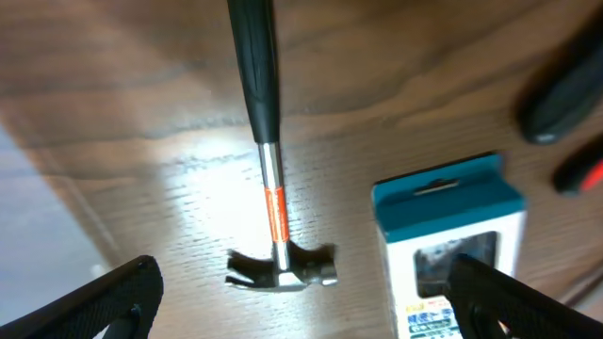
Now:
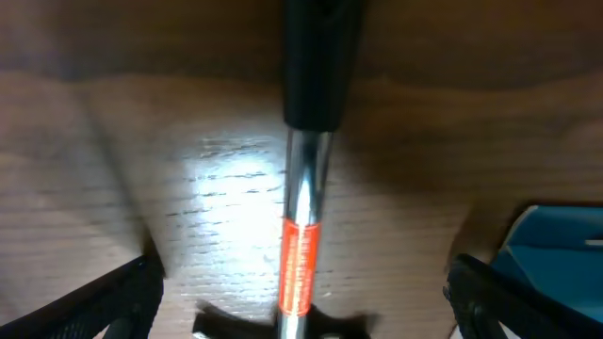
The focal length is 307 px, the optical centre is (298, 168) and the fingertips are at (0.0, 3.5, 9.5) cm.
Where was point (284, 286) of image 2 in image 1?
[271, 226]
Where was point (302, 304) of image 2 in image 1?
[283, 235]
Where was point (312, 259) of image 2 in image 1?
[282, 207]
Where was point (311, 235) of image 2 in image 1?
[278, 193]
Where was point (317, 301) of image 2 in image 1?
[296, 239]
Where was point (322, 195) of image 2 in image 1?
[282, 175]
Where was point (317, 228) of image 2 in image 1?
[281, 189]
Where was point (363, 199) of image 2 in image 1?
[305, 174]
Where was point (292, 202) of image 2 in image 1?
[266, 179]
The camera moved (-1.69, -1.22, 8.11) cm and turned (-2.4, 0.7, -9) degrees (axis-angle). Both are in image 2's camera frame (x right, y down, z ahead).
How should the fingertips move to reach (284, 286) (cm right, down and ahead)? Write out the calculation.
Same point in image 1: (271, 226)
Lens distortion: small
With the camera's turn undone = (271, 226) rotated by (2.4, -0.7, 9) degrees = (260, 208)
Shift in y = 208 - 286 = -78 px
Pixels from centre = 208 - 168 = 40 px
Depth = (focal length · move down - pixels from centre · move ahead) / shift = (307 · (-1.22) - 40 · 8.11) / (-78) = (-374.54 - 324.4) / (-78) = -698.94 / (-78) = 9.0 cm
Right of the camera = (x - centre x) · depth / focal length = (284 - 298) · 9.0 / 307 = -0.4 cm
Down from the camera = (y - centre y) · depth / focal length = (286 - 168) · 9.0 / 307 = 3.5 cm
From the fingertips = (right, down, depth) - fingertips = (-0.4, 3.5, 9.0) - (0.0, 3.5, 9.5) = (-0.4, 0.0, -0.5) cm
Between the fingers? yes
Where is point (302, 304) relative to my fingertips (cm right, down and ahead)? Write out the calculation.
Same point in image 1: (283, 235)
Lens distortion: small
With the camera's turn undone = (283, 235) rotated by (2.4, -0.7, 9) degrees = (270, 218)
Shift in y = 218 - 304 = -86 px
Pixels from centre = 218 - 168 = 50 px
Depth = (focal length · move down - pixels from centre · move ahead) / shift = (307 · (-1.22) - 50 · 8.11) / (-86) = (-374.54 - 405.5) / (-86) = -780.04 / (-86) = 9.1 cm
Right of the camera = (x - centre x) · depth / focal length = (302 - 298) · 9.1 / 307 = 0.1 cm
Down from the camera = (y - centre y) · depth / focal length = (304 - 168) · 9.1 / 307 = 4.0 cm
From the fingertips = (right, down, depth) - fingertips = (0.1, 4.0, 9.1) - (0.0, 3.5, 9.5) = (0.1, 0.5, -0.4) cm
Between the fingers? yes
